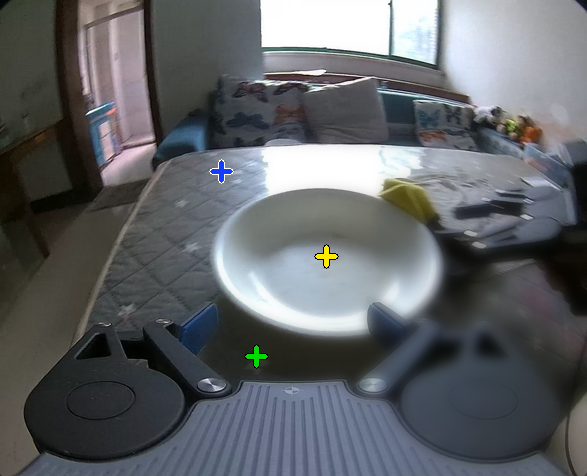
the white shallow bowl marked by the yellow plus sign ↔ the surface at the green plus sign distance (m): 0.145
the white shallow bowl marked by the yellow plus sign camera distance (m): 0.314
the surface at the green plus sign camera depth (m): 0.215
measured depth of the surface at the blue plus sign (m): 0.530
